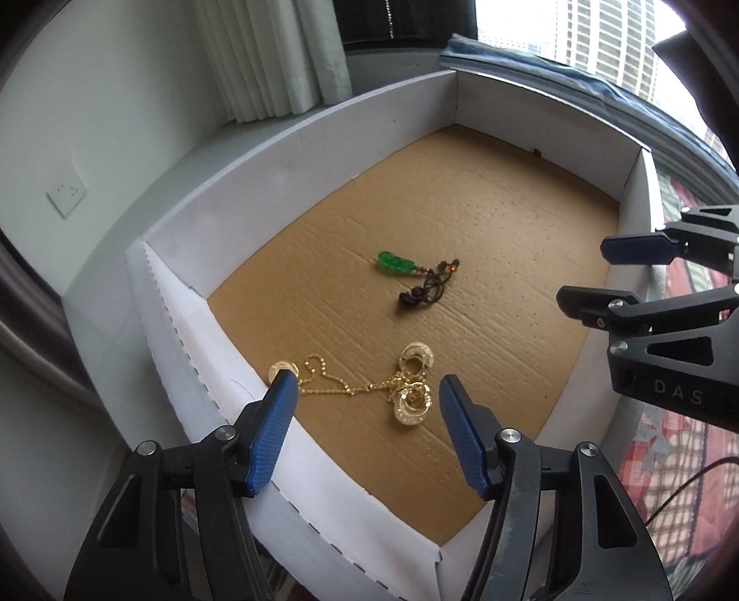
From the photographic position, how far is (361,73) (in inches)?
19.88

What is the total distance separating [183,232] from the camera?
0.662 feet

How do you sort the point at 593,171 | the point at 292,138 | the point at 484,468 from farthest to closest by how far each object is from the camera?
the point at 593,171, the point at 292,138, the point at 484,468

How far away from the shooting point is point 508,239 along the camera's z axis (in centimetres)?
24.0

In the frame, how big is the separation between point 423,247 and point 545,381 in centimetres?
15.2

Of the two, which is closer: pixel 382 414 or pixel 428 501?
pixel 428 501

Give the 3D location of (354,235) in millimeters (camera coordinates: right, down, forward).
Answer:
(-12, -68, 265)

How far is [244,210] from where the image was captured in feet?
0.78

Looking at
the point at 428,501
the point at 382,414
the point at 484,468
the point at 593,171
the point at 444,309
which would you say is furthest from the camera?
the point at 593,171

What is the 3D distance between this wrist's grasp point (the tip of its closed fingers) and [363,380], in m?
0.06

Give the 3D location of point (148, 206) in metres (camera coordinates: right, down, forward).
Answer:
(-0.455, -0.208, 0.440)

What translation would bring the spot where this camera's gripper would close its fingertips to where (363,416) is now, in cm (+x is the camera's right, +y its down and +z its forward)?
(-0.2, 3.8, 4.8)

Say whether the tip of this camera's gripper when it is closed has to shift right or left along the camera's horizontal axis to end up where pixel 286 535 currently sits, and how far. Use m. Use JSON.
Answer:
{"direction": "left", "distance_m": 0.025}

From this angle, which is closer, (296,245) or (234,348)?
(234,348)

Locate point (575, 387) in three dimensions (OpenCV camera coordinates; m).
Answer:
(0.150, 0.058, 0.159)

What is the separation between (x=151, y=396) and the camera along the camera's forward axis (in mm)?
212

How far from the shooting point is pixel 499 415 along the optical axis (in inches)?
6.40

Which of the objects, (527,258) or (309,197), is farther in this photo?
(309,197)

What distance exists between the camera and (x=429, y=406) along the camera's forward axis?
17.4 centimetres

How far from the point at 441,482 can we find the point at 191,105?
0.89 m

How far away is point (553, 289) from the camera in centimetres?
20.5

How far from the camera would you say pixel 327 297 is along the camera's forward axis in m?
0.23

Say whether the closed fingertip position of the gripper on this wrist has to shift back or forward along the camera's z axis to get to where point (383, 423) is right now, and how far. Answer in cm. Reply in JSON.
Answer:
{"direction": "forward", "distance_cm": 4.3}

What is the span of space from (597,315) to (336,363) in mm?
167

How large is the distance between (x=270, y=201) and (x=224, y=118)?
65.2cm

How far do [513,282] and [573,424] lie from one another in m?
0.12

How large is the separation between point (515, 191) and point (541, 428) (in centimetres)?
25.2
